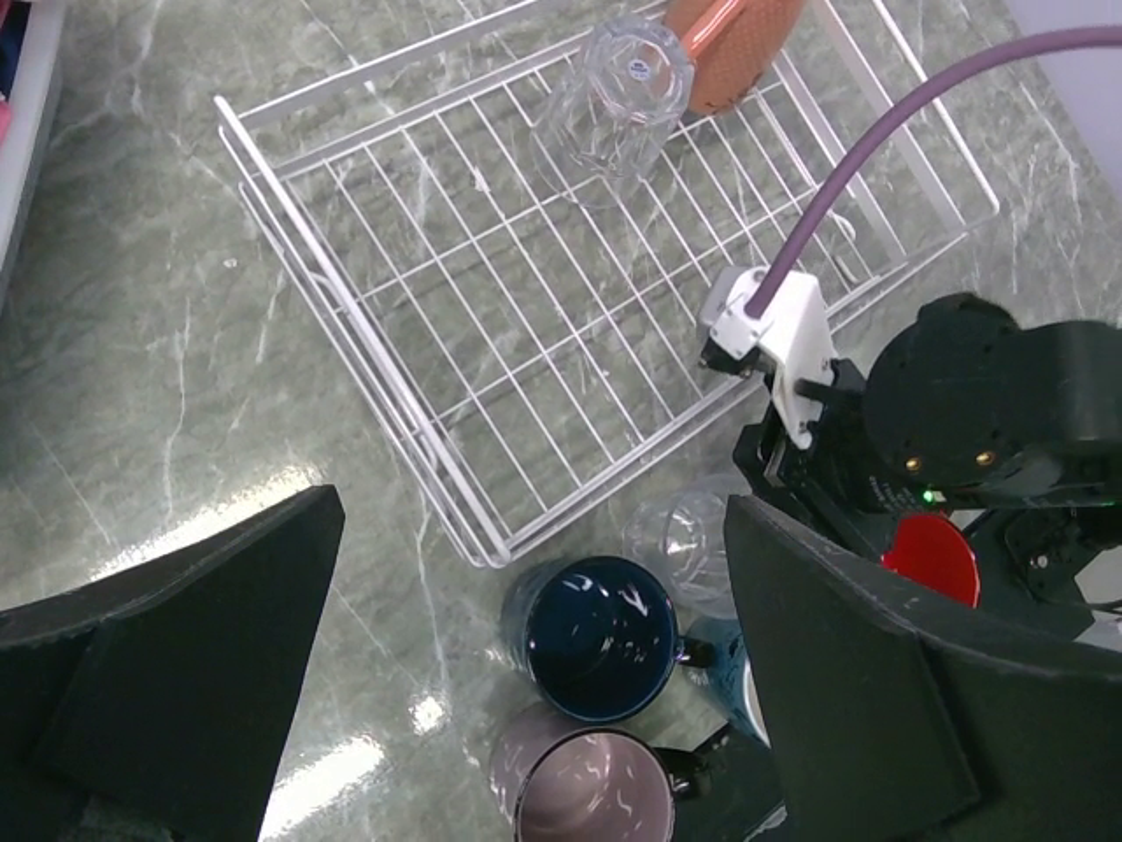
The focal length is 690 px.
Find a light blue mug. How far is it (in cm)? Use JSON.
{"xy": [726, 683], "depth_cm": 38.9}
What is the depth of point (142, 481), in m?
0.397
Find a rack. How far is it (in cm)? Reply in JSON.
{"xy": [512, 328], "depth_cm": 47.8}
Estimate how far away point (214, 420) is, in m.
0.414
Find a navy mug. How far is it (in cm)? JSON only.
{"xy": [589, 623], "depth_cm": 43.4}
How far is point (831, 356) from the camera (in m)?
0.331
